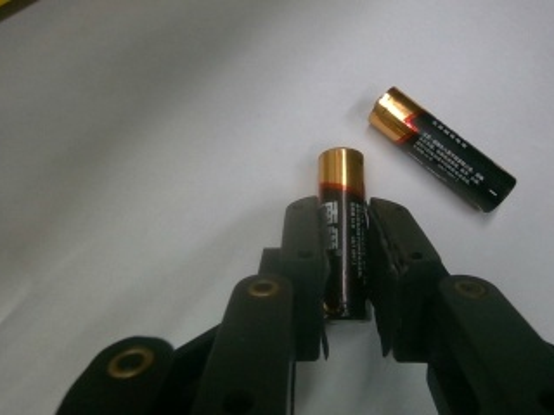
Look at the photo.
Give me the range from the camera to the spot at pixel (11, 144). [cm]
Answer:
Close to 12.2 cm.
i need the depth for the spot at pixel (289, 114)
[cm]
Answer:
Close to 13.0 cm.
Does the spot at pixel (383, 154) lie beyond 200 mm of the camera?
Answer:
No
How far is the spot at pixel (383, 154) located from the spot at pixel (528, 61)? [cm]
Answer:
Estimated: 7.9 cm.
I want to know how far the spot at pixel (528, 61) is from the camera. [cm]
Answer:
14.4 cm or so.
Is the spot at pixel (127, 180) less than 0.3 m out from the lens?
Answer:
Yes
